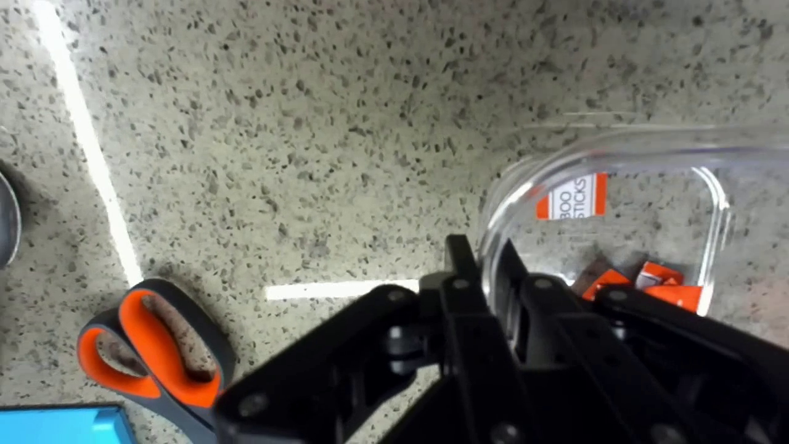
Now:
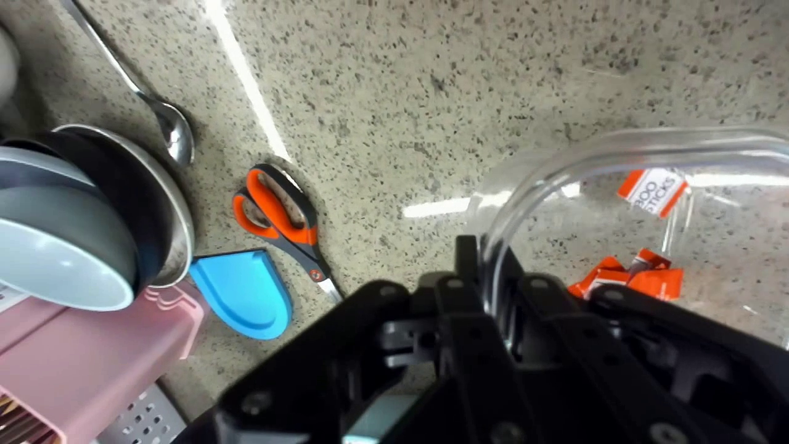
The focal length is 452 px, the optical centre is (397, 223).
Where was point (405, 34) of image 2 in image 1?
[453, 137]
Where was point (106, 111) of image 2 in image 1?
out of view
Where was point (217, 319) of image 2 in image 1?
out of view
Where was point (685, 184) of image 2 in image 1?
hidden
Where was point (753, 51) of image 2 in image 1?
out of view
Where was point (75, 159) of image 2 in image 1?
out of view
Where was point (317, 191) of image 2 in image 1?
[244, 328]
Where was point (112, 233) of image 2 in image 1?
out of view
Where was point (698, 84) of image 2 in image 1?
out of view
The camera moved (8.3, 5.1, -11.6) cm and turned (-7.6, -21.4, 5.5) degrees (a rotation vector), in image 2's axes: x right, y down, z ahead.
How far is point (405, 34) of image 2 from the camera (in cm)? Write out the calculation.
In image 1: (453, 137)
Lens distortion: small
Without the rotation = (453, 137) rotated by (7.6, 21.4, -5.5) degrees = (634, 42)
Disparity in x = 634 - 405 = 229 px
Pixels from centre = 634 - 397 = 237 px
Depth = (focal length * move right - pixels from centre * move ahead) / disparity = (452 * 8.3 - 237 * (-11.6)) / 229 = (3751.6 - (-2749.2)) / 229 = 6500.8 / 229 = 28.4 cm
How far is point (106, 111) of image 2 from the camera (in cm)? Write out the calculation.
In image 1: out of view, so can't triangulate
Depth by eye ~ 41.6 cm
